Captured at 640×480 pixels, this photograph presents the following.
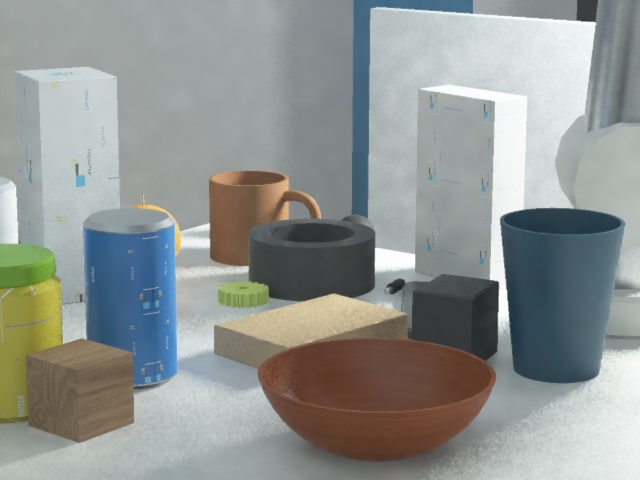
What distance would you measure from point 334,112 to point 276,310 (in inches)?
109.13

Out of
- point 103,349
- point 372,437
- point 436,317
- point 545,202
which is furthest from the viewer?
point 545,202

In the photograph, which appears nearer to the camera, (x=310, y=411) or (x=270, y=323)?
(x=310, y=411)

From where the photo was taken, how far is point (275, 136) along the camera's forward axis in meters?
4.06

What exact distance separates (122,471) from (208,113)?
3.07 metres

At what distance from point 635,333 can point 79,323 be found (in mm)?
452

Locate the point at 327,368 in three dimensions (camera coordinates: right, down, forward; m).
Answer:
(0.005, 0.089, 1.123)

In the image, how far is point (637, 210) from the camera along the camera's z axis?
1283 millimetres

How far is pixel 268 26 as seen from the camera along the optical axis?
3994 mm

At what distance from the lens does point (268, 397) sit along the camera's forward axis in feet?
3.40

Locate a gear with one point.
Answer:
(243, 294)

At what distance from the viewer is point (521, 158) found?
4.694 ft

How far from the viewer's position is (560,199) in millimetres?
1794

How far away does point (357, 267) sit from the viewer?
1.41 m

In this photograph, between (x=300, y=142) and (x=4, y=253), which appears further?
(x=300, y=142)

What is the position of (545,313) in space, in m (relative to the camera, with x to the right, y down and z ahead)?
(0.163, 0.053, 1.176)

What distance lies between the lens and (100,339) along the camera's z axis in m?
1.17

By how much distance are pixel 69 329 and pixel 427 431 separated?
1.376 feet
